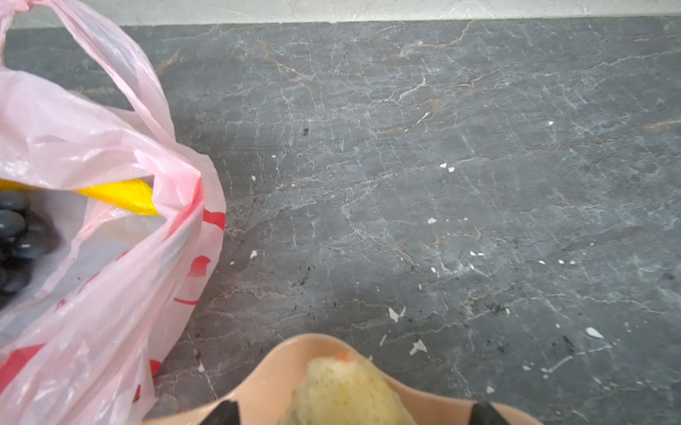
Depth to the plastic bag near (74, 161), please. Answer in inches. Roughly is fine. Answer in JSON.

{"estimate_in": 7}

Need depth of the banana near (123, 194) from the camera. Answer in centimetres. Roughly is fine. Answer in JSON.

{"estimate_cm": 21}

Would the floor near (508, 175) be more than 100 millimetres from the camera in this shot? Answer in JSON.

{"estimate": true}

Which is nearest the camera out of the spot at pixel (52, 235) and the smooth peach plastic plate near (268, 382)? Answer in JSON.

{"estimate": "smooth peach plastic plate near (268, 382)"}

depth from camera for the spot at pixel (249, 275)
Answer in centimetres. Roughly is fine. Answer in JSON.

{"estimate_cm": 23}

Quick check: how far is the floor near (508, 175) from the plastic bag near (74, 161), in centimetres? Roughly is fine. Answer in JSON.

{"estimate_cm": 29}

